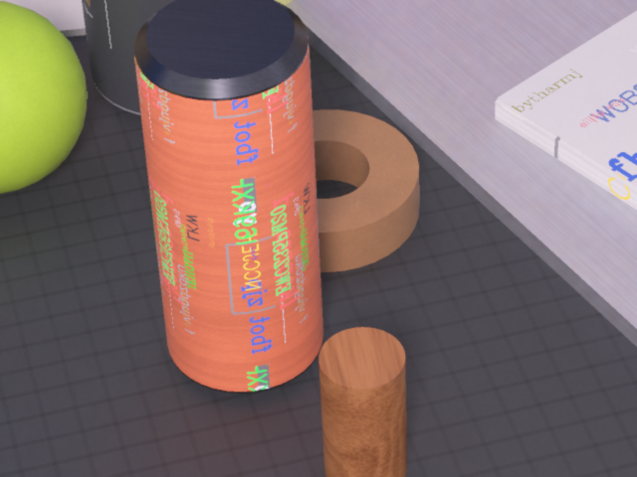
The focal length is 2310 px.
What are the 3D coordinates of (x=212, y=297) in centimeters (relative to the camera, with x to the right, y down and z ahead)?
(-3.4, 1.9, 73.7)

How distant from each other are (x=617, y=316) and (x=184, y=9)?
0.19 m

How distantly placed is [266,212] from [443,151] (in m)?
0.15

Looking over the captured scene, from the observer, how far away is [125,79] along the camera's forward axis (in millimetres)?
865

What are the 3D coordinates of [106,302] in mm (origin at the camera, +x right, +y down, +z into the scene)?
(-74, 22, 805)

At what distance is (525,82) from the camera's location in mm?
859

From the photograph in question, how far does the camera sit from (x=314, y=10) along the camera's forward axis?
0.91m

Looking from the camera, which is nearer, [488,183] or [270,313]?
[270,313]

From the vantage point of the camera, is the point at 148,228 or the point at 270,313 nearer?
the point at 270,313

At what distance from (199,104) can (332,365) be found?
92mm

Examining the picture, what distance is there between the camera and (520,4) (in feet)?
2.99

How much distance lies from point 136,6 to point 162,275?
0.430ft

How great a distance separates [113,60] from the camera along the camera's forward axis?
86.2 centimetres

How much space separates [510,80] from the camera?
87.5 centimetres

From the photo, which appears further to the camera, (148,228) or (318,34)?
(318,34)

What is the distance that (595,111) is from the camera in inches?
33.26

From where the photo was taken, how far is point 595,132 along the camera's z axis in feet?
2.74
